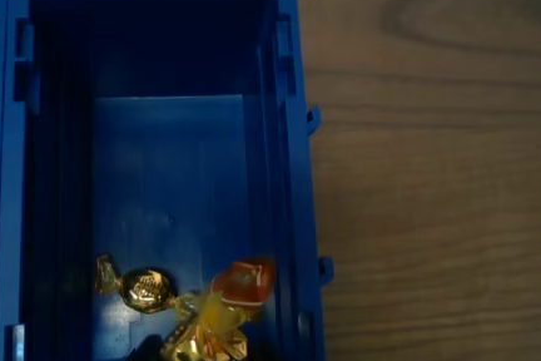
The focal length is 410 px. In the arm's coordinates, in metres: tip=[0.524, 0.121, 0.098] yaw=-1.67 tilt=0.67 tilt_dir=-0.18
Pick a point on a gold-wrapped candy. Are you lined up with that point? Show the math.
Gold-wrapped candy: at (144, 288)
Spot straight below the gripper: (214, 336)
Error right in the picture ~ -0.027 m
Error up in the picture ~ 0.009 m
Picture right, in the arm's axes = (cos(yaw), sin(yaw)) = (cos(-1.67), sin(-1.67)) = (-0.099, -0.995)
Picture up, in the arm's axes = (-sin(yaw), cos(yaw)) = (0.995, -0.099)
Move = error right * picture right + error up * picture up = -0.027 * (-0.099, -0.995) + 0.009 * (0.995, -0.099) = (0.012, 0.026) m
New position = tip + move = (0.524, 0.121) + (0.012, 0.026) = (0.536, 0.147) m
Distance to move = sqrt(0.012**2 + 0.026**2) = 0.029 m
Lined up (within 0.02 m)? 0.029 >= 0.02, so no
